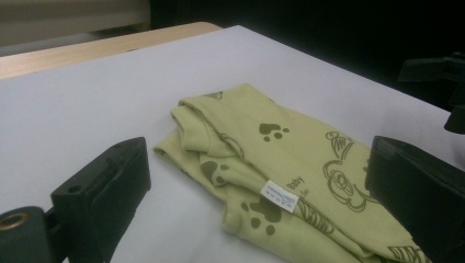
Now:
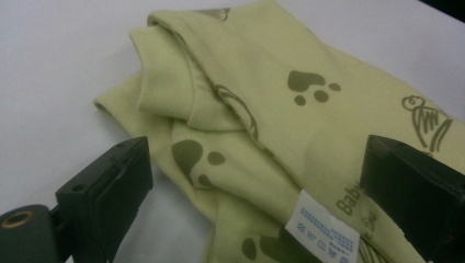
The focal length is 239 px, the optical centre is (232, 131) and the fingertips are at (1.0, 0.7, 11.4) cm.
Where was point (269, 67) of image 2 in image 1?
[248, 122]
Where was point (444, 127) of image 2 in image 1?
[348, 146]
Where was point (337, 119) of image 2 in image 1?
[288, 147]
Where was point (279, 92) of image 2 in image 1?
[254, 135]
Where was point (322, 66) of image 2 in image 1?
[279, 119]
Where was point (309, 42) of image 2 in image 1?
[270, 106]
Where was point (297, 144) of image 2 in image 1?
[266, 160]
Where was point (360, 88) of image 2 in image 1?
[301, 129]
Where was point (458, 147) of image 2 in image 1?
[356, 156]
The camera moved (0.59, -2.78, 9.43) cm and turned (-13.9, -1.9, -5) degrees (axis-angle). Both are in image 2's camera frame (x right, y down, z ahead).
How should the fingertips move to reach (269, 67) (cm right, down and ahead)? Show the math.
In image 1: (248, 122)
Lens distortion: small
Corrected for the turn = (248, 122) rotated by (13.9, 1.9, 5) degrees = (260, 64)
Parallax in x = 260 - 269 = -9 px, too small to triangulate
Estimated depth ≈ 13.1 cm
Right of the camera = (x - centre x) × depth / focal length = (269 - 232) × 13.1 / 239 = 2.0 cm
Down from the camera = (y - centre y) × depth / focal length = (67 - 131) × 13.1 / 239 = -3.5 cm
From the fingertips = (right, down, depth) - fingertips = (2.0, -3.5, 13.1) - (1.0, 0.7, 11.4) = (1.0, -4.2, 1.7) cm
Is that point where the fingertips would close? no
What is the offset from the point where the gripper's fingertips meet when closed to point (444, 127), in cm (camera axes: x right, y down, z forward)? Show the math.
In image 1: (348, 146)
Lens distortion: small
Corrected for the turn = (348, 146) rotated by (13.9, 1.9, 5) degrees = (360, 98)
Parallax in x = 360 - 444 = -84 px
Pixels from centre = 360 - 232 = 128 px
Depth = (focal length × move right - pixels from centre × move ahead) / parallax = (239 × 0.59 - 128 × 9.43) / (-84) = (141.01 - 1207.04) / (-84) = -1066.03 / (-84) = 12.7 cm
Right of the camera = (x - centre x) × depth / focal length = (444 - 232) × 12.7 / 239 = 11.3 cm
Down from the camera = (y - centre y) × depth / focal length = (127 - 131) × 12.7 / 239 = -0.2 cm
From the fingertips = (right, down, depth) - fingertips = (11.3, -0.2, 12.7) - (1.0, 0.7, 11.4) = (10.3, -0.9, 1.3) cm
Is that point where the fingertips would close? no
